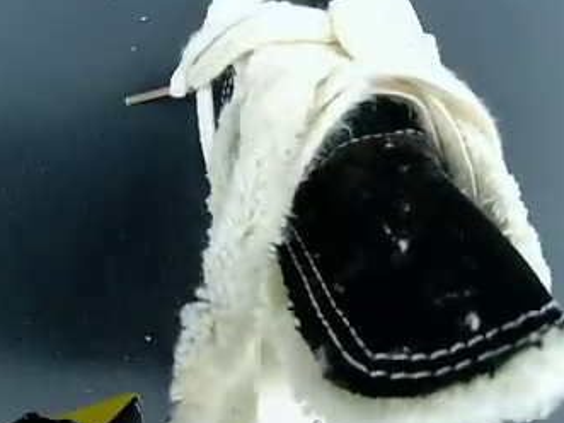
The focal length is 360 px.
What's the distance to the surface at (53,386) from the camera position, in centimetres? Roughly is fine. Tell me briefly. From the lens, the surface at (53,386) is about 14 cm away.
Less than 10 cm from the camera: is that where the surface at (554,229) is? No
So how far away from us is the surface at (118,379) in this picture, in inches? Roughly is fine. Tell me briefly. The surface at (118,379) has a depth from the camera of 6 in.
